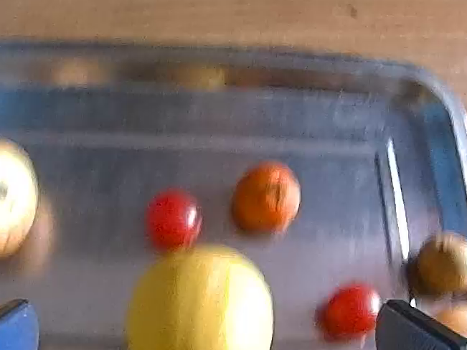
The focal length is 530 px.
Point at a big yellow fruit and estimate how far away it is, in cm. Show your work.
Position in the image: (200, 328)
Edges: (125, 329), (272, 329)
Size in pixels = 272 - 125 = 147 px
True size ≈ 5.5 cm
Depth = focal length · true size / size in pixels = 530 · 5.5 / 147 = 19.8 cm
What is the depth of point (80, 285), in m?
0.23
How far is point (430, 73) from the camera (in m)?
0.28
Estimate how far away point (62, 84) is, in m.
0.27
